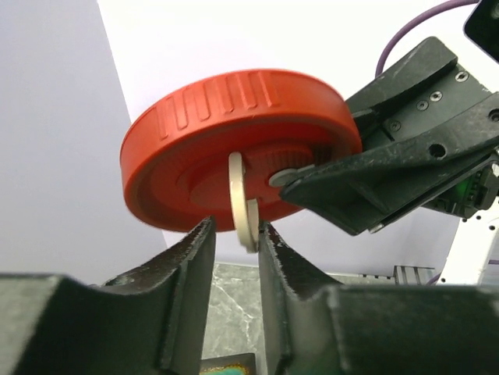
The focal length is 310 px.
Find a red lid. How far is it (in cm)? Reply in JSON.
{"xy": [281, 117], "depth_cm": 10.6}
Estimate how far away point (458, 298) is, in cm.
3.2
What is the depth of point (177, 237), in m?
1.010
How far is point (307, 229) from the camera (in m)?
0.840
